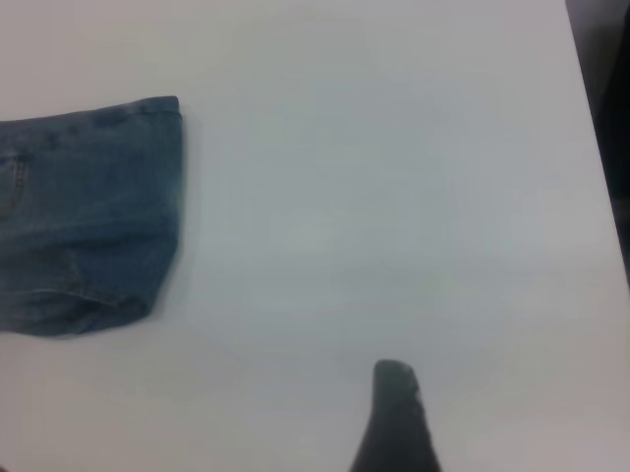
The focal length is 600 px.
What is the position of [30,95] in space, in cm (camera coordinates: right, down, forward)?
(-27.6, -14.4, 59.6)

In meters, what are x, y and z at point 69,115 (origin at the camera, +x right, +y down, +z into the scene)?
(-0.229, -0.120, 0.573)

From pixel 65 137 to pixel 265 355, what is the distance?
0.957 feet

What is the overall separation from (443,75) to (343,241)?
0.204 m

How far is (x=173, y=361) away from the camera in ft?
1.434

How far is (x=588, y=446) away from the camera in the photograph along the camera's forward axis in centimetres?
38.0

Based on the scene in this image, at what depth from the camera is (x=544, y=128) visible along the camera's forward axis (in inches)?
20.56

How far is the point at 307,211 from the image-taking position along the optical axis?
49.7 centimetres

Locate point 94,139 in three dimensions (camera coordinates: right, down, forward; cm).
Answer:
(-19.8, -9.5, 55.5)

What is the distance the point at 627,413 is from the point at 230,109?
406 millimetres

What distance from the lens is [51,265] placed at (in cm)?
48.7

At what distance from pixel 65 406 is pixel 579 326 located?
36.5 cm

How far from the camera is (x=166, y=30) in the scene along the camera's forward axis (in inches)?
24.96

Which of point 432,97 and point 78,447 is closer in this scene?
point 78,447

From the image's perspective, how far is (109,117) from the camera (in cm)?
56.3

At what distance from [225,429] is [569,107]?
0.397m

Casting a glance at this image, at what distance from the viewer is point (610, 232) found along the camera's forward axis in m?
0.464

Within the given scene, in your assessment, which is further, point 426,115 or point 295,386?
point 426,115

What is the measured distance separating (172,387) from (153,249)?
0.118 metres

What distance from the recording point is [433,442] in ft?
1.280
